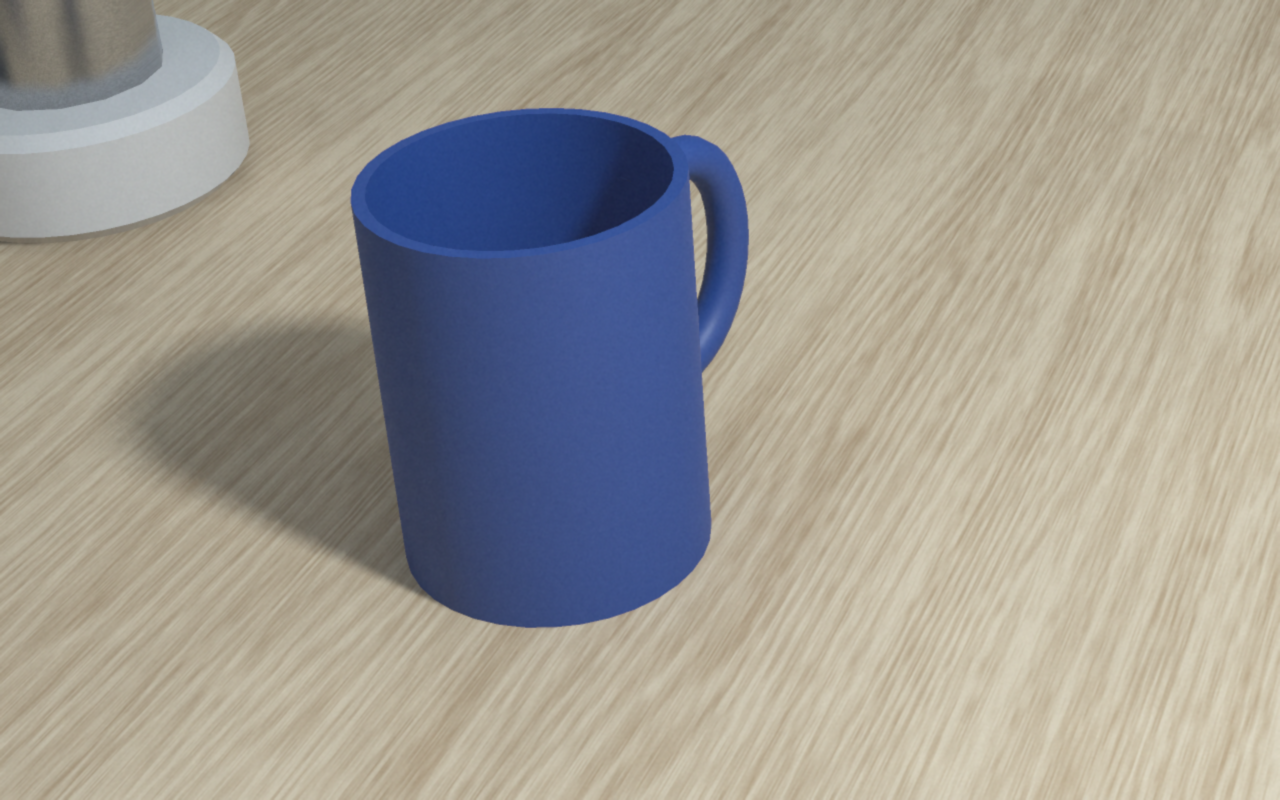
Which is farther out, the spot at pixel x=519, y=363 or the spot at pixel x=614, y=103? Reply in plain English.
The spot at pixel x=614, y=103, by depth.

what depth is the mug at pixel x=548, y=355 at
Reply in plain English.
42.8 centimetres, roughly.

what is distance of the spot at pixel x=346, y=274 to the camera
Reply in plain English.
About 60.9 centimetres.

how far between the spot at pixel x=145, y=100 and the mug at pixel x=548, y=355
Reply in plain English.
Estimated: 25.7 centimetres.

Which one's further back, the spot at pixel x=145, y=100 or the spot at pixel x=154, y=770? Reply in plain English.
The spot at pixel x=145, y=100 is further away.

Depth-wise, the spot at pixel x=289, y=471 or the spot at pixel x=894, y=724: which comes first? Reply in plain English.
It looks like the spot at pixel x=894, y=724 is nearer.

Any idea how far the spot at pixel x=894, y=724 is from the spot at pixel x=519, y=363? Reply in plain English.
I get 10.4 centimetres.

